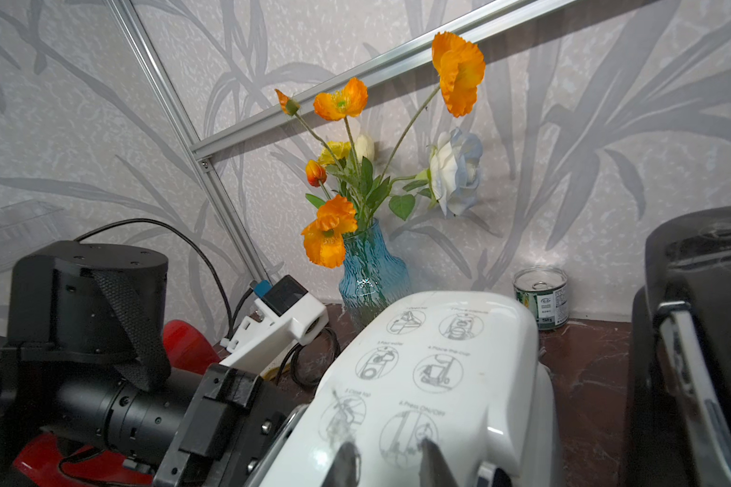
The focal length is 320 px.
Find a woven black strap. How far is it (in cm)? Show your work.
Pixel: (146, 371)
Edge pixels: (110, 271), (150, 391)
Span in the image = √((150 - 110)² + (391 - 271)²) = 126 px
Real span ≈ 7.7 cm
Depth = focal length · real span / span in the image = 320 · 7.7 / 126 = 19.6 cm
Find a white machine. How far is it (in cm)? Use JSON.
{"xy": [441, 377], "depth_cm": 14.3}
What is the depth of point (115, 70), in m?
0.650
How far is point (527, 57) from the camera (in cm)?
38.9
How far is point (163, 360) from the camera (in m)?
0.216
